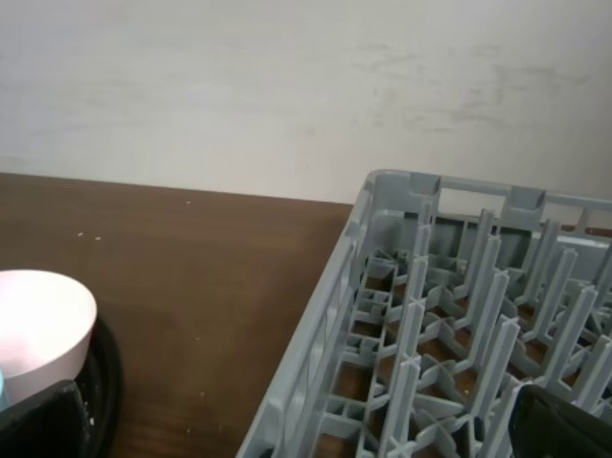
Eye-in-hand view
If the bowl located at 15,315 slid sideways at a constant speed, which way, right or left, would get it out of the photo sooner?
left
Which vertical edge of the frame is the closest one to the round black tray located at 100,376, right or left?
left
